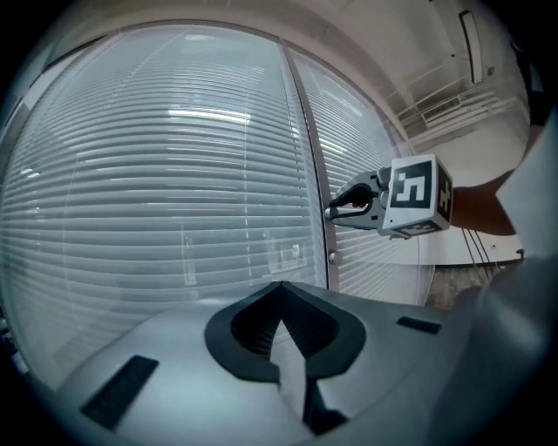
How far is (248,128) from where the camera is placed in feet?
0.713

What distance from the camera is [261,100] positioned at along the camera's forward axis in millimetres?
249

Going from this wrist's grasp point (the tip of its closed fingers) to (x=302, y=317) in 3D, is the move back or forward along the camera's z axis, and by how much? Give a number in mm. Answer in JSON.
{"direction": "back", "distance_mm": 34}

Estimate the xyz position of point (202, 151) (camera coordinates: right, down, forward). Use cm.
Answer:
(-12.2, -11.1, 17.5)

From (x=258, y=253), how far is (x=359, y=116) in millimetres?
840

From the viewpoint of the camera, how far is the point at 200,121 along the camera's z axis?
0.174m

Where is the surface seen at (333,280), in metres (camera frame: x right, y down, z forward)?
(0.113, 0.127, 0.258)

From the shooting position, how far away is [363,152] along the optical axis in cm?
43.8

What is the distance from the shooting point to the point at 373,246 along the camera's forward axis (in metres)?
0.364

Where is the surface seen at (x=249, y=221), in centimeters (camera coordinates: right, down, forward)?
(-4.8, 0.1, 20.3)

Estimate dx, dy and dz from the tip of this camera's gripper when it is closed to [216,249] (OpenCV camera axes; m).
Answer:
(-0.099, -0.013, 0.064)

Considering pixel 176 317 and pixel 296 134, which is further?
pixel 296 134

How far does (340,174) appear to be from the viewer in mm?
329

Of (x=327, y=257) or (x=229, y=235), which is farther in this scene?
(x=327, y=257)

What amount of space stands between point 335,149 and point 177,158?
1.253ft

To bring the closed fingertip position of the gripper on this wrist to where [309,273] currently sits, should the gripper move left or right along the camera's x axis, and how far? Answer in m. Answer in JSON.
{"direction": "right", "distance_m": 0.049}

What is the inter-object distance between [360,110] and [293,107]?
2.126 ft

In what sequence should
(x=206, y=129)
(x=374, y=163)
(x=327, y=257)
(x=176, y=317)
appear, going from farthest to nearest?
1. (x=374, y=163)
2. (x=327, y=257)
3. (x=206, y=129)
4. (x=176, y=317)

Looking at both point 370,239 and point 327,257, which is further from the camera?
point 370,239

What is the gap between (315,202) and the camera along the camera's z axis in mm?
268

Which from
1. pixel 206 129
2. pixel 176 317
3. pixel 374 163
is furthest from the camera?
pixel 374 163

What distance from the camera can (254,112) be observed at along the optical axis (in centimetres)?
22.9

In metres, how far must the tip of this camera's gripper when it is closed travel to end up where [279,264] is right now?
0.108

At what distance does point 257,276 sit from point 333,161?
332mm

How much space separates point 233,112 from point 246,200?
0.184 metres

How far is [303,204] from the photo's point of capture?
0.257 m

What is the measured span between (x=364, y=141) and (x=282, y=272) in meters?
0.623
